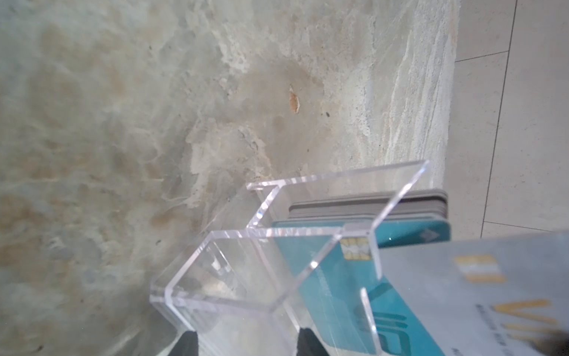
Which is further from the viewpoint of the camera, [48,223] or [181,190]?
[181,190]

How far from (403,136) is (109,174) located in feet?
0.79

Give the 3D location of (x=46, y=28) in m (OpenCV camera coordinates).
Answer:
(-0.057, -0.033, 0.054)

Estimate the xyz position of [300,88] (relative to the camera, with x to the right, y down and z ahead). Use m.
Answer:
(0.006, -0.041, 0.129)

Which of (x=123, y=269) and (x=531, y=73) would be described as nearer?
(x=123, y=269)

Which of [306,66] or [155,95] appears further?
[306,66]

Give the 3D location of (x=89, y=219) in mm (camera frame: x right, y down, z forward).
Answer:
(-55, 11, 62)

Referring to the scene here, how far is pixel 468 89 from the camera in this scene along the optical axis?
448 millimetres

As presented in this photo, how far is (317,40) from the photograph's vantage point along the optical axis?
13.6 cm

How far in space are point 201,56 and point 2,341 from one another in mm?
93

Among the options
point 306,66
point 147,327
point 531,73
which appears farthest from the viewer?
point 531,73

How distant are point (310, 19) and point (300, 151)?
60 millimetres

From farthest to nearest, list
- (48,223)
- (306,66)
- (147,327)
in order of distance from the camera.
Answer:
(306,66) > (147,327) > (48,223)

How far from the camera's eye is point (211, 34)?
88 mm

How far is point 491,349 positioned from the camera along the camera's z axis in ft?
0.28

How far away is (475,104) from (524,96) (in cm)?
5.1

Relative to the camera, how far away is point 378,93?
0.648ft

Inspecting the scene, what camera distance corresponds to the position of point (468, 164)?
47.4 centimetres

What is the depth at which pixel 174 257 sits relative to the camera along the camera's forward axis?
8.1 centimetres

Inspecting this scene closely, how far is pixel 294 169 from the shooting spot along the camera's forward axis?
130 millimetres

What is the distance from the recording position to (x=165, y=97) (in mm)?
76

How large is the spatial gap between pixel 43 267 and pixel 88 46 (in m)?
0.06

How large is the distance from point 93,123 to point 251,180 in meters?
0.06
